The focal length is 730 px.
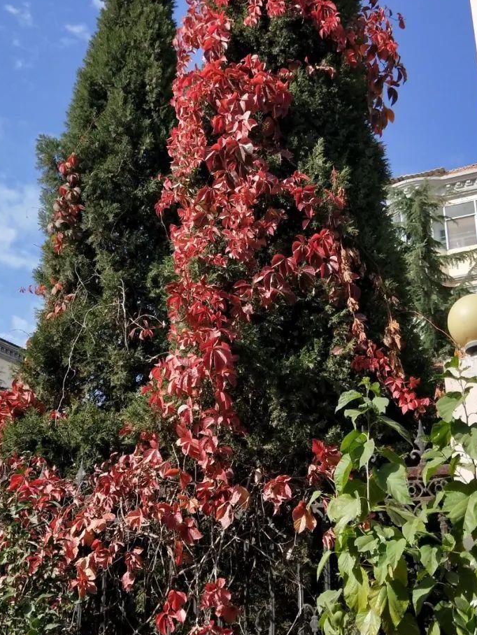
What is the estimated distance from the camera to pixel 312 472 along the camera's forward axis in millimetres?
3748

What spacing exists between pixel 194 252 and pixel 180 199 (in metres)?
0.60

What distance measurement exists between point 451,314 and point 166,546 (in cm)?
191

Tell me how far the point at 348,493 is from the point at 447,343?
35.1ft

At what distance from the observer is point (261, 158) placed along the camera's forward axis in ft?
14.5

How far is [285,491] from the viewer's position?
3.64 m

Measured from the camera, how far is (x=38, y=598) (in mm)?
3627

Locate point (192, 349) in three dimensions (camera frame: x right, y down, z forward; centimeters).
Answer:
(-26, 18, 409)

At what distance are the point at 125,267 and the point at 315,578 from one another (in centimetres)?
266

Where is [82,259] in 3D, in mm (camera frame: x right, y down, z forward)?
(-1182, -440, 5478)

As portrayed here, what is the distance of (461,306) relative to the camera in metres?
3.82

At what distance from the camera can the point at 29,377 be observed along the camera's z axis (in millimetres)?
5240

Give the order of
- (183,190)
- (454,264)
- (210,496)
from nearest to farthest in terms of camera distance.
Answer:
(210,496) → (183,190) → (454,264)

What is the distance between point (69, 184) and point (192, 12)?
1604 mm

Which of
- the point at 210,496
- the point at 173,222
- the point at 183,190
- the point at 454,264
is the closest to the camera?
the point at 210,496

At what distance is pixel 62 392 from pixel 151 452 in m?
1.56

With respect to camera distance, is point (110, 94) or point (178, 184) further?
point (110, 94)

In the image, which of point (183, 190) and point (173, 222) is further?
point (173, 222)

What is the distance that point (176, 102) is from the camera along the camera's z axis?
4881 millimetres

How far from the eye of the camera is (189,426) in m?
3.94

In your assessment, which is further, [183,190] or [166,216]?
[166,216]

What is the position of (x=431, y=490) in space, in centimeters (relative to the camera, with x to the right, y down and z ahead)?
(94, 84, 360)

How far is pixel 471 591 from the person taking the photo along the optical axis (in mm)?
2717
